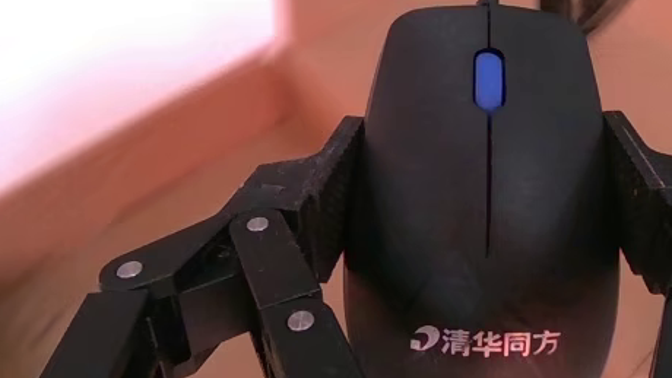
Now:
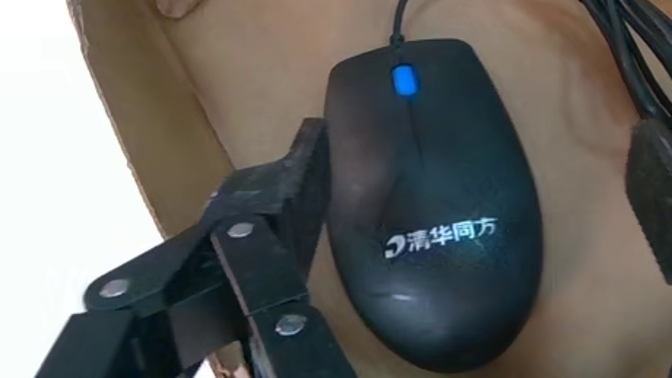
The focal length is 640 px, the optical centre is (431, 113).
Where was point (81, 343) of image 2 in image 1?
on the gripper
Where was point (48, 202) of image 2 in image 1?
out of view
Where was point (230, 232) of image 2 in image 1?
on the gripper
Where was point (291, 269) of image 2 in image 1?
on the gripper
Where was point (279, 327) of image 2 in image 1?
on the gripper
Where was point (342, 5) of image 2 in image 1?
hidden
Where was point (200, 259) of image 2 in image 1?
on the gripper
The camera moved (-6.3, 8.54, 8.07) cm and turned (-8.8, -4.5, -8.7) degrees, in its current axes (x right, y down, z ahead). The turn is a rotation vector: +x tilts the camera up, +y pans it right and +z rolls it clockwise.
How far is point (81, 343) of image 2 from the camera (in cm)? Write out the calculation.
Same point in image 1: it moves with the camera, so can't triangulate
Depth ≈ 8.3 cm
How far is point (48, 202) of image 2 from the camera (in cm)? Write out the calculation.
Same point in image 1: out of view, so can't triangulate
Depth ≈ 21.4 cm
